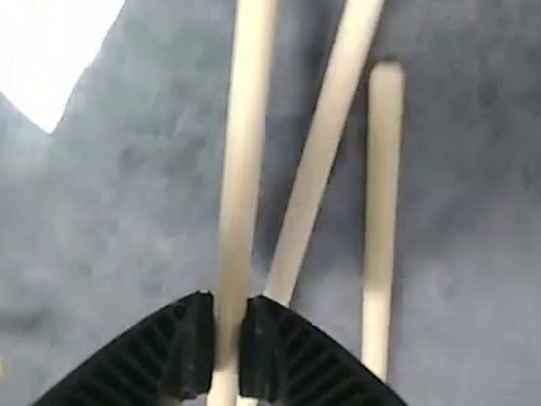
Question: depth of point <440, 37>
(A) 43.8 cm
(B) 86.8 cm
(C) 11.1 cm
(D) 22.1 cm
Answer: C

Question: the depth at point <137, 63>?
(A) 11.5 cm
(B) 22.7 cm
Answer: A

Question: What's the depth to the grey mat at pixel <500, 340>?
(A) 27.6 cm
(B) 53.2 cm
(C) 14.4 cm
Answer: C

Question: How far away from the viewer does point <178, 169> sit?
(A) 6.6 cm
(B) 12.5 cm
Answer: B

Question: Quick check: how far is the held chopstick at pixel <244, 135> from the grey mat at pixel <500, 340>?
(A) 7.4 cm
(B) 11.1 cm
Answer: A

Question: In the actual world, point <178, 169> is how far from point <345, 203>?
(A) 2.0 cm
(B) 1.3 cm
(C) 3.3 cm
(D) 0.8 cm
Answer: C

